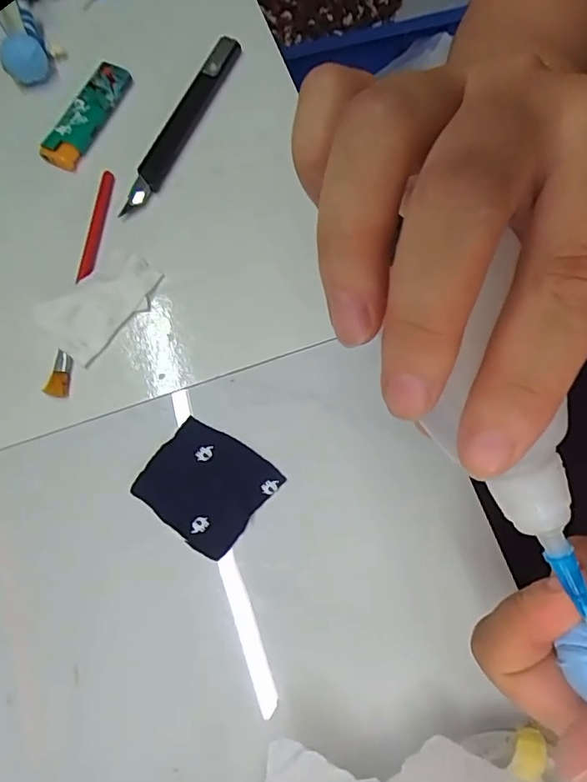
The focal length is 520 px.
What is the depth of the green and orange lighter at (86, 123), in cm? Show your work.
Edge pixels: (119, 66), (52, 165)
Physical span ≈ 7.6 cm
Span in the image = √((119 - 52)² + (165 - 66)²) = 120 px
Depth = focal length × physical span / span in the image = 520 × 7.6 / 120 = 32.9 cm
